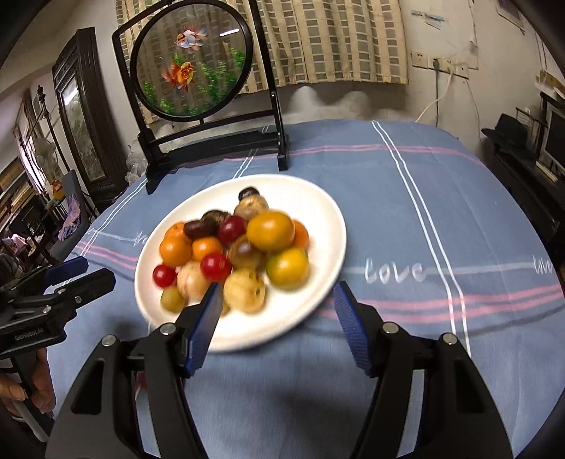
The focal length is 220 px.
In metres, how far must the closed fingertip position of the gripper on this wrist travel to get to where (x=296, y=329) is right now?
0.071

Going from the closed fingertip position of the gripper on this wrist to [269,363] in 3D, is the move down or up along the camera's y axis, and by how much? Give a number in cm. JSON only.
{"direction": "down", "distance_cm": 7.5}

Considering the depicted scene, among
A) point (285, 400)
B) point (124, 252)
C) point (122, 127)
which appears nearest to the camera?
point (285, 400)

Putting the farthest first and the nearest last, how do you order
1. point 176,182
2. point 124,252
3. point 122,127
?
point 122,127 > point 176,182 > point 124,252

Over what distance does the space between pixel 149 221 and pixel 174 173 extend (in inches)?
7.88

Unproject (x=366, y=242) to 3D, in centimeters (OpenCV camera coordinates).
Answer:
(9.7, 1.4, 23.0)

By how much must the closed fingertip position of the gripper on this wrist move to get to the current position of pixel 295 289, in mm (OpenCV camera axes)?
(14, 20, 72)

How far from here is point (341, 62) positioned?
2.319 feet

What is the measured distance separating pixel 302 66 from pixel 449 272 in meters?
0.982

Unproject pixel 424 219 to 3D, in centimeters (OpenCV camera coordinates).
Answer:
(18.2, -1.4, 22.8)

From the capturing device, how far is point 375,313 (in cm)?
8.6

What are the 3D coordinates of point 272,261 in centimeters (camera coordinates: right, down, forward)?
(-0.6, 2.7, 19.3)

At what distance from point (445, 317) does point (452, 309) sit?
11 mm

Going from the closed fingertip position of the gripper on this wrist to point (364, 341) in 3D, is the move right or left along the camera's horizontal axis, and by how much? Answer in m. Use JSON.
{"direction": "right", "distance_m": 0.032}

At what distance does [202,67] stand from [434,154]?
0.498 meters

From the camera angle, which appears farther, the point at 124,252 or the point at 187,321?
the point at 124,252

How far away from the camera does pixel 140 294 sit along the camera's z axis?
198 mm

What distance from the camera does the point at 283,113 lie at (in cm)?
97.1

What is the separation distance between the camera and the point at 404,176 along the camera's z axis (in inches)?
11.66

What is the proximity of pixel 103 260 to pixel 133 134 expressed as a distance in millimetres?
1364

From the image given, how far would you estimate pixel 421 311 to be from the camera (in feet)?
0.509

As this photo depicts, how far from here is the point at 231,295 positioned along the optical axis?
7.09 inches

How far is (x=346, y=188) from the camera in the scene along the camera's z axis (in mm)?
307

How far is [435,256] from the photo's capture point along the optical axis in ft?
0.618

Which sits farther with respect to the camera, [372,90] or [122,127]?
[122,127]

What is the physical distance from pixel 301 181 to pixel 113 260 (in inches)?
13.29
